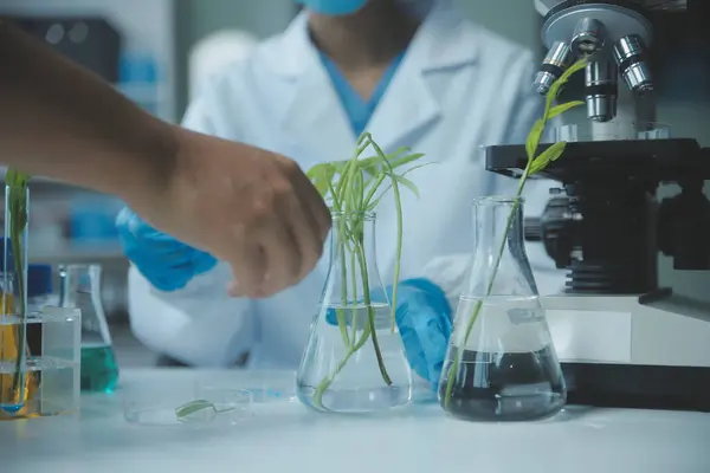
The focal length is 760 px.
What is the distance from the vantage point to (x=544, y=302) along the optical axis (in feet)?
2.33

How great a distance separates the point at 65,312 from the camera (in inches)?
29.0

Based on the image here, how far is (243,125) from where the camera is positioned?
1.36 m

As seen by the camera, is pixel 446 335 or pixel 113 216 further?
pixel 113 216

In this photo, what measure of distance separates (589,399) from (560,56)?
318 millimetres

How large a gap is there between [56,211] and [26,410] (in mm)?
1702

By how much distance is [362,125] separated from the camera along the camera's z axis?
1.36 metres

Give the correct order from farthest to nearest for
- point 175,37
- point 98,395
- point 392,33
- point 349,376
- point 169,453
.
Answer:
point 175,37 > point 392,33 > point 98,395 > point 349,376 > point 169,453

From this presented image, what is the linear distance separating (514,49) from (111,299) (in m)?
1.35

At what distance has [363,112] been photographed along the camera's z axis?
4.48ft

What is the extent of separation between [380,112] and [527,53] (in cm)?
29

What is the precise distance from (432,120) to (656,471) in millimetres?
905

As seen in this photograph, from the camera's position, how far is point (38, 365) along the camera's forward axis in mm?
703

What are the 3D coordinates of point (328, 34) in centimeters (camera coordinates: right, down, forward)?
(-5, -38, 143)

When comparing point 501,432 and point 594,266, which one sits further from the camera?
point 594,266

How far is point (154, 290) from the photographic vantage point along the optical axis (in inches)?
46.3

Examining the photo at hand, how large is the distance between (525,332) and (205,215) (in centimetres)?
28

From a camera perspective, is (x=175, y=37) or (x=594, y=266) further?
(x=175, y=37)

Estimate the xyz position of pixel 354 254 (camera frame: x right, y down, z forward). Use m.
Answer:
(0.00, 0.02, 0.69)

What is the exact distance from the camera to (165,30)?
212 centimetres

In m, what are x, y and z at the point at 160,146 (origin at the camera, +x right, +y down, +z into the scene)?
(-0.14, -0.06, 0.54)

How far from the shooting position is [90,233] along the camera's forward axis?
2.24 meters

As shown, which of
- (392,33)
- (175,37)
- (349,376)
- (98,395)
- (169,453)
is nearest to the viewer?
(169,453)
